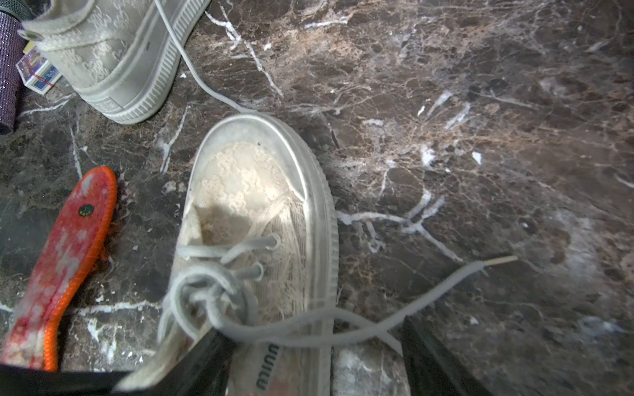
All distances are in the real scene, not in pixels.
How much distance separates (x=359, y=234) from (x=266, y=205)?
0.223 ft

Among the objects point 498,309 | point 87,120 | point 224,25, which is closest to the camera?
point 498,309

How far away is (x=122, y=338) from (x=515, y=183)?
12.25 inches

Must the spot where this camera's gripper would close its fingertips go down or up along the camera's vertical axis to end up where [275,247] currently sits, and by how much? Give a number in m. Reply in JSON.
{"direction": "up", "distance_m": 0.028}

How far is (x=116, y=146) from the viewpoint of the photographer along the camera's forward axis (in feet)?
0.80

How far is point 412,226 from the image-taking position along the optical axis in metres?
0.15

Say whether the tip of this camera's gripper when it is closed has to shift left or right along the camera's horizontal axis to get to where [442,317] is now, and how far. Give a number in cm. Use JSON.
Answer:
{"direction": "right", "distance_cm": 7.7}

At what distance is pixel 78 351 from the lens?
19.1 cm

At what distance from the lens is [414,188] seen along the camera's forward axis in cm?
15.5

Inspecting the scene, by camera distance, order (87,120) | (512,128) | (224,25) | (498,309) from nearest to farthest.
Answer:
(498,309)
(512,128)
(224,25)
(87,120)

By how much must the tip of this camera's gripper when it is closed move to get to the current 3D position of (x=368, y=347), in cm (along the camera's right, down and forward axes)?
(3.4, 3.3, 4.3)

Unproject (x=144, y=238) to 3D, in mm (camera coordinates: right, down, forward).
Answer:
(-155, 29, 203)

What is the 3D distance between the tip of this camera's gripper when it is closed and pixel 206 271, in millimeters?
52

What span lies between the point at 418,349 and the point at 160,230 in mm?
215

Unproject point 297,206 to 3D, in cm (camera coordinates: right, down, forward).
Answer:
(-0.9, 0.2, 12.5)

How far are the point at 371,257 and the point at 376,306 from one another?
2.8 centimetres

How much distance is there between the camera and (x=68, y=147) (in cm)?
26.5

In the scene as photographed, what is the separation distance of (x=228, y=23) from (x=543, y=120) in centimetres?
29.8

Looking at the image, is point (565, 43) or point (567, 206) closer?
point (567, 206)

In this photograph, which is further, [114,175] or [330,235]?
[114,175]

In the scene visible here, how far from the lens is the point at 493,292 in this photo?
0.425 feet

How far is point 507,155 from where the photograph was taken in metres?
0.14

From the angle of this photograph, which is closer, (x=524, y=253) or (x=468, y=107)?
(x=524, y=253)

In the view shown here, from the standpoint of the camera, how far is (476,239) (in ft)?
0.45

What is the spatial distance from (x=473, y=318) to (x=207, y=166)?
18.2 cm

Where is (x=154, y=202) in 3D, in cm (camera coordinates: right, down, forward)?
(-15.1, -0.1, 21.1)

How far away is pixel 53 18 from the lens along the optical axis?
0.17 m
